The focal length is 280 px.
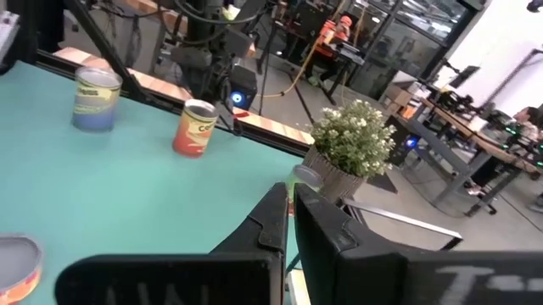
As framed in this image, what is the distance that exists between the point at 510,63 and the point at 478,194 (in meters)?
1.87

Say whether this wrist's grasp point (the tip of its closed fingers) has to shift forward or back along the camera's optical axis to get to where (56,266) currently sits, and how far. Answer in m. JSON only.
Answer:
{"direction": "forward", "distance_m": 0.198}

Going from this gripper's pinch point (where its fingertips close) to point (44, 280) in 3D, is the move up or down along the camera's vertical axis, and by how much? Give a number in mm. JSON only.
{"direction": "down", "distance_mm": 118}

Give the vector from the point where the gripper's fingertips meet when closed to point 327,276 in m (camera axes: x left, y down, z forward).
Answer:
(-0.003, 0.011, -0.043)

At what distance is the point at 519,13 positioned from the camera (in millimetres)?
3685

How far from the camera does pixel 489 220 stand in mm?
3234

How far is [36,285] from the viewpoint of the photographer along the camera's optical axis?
0.29 m

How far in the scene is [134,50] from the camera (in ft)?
5.14

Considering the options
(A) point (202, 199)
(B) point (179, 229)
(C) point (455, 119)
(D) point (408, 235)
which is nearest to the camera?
(B) point (179, 229)

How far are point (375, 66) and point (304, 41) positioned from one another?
59.67 inches

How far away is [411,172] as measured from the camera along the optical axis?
333.7 cm

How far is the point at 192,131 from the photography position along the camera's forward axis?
0.52m

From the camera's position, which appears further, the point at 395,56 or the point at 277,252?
the point at 395,56

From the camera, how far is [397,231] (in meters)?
2.21

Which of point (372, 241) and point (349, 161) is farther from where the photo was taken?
point (349, 161)

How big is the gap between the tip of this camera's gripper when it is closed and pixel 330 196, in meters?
0.48

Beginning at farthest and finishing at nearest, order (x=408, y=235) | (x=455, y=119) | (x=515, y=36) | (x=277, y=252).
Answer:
(x=515, y=36)
(x=455, y=119)
(x=408, y=235)
(x=277, y=252)

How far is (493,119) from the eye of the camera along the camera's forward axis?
3.10 m

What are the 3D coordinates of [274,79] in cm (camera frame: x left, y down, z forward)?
(-5.3, -100.9, 386.6)

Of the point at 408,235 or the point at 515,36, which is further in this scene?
the point at 515,36

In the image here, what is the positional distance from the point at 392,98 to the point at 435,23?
1.29 metres

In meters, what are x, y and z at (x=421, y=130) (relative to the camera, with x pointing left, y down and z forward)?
(-1.839, -0.269, 3.391)

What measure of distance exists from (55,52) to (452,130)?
12.736 ft

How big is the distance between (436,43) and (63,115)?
17.384ft

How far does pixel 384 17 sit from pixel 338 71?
1133mm

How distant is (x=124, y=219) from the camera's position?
0.39 metres

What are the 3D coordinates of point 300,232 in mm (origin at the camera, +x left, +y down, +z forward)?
(-10, 26, 92)
